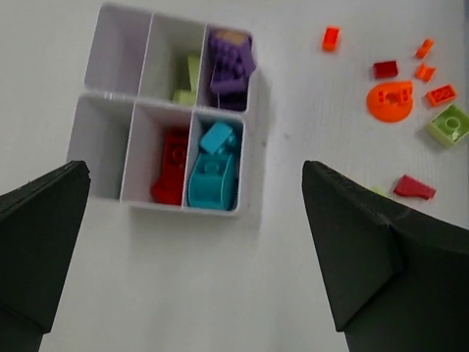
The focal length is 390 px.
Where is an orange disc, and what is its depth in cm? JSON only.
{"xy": [390, 100], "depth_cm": 41.7}
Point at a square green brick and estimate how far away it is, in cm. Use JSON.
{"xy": [451, 125], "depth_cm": 38.5}
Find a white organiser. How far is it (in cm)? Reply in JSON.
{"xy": [127, 110], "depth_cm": 38.2}
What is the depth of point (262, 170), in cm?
42.9
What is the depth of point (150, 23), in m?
0.384
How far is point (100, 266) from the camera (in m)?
0.439
